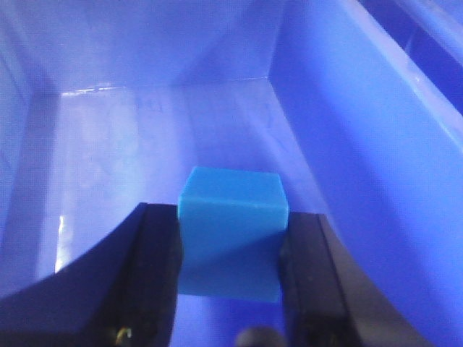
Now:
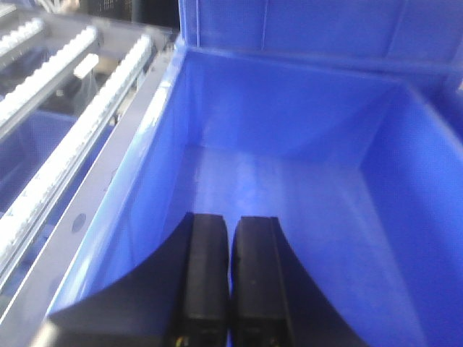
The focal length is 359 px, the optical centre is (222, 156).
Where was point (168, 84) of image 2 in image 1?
out of view
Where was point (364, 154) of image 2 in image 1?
[271, 58]
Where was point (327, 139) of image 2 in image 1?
[221, 49]
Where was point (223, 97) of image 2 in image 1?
[56, 18]
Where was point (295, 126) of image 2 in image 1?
[174, 40]
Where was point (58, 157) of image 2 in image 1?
out of view
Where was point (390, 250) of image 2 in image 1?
[313, 179]
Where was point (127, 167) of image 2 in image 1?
out of view
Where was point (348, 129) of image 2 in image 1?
[243, 29]
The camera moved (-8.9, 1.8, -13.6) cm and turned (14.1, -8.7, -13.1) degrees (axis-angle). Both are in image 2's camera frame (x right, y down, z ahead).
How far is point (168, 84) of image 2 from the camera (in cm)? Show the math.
Match in image 1: out of view, so can't triangulate
Depth by eye ≈ 44.2 cm
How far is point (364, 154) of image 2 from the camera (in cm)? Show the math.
Match in image 1: (271, 58)
Lens distortion: small
With the camera's turn undone = (271, 58) rotated by (-14.1, 8.7, 13.1) degrees = (337, 166)
Parallax in x = 337 - 364 = -27 px
Pixels from centre = 337 - 222 = 115 px
Depth = (focal length · move right - pixels from centre · move ahead) / parallax = (359 · (-8.9) - 115 · (-13.6)) / (-27) = (-3195.1 - (-1564)) / (-27) = -1631.1 / (-27) = 60.4 cm
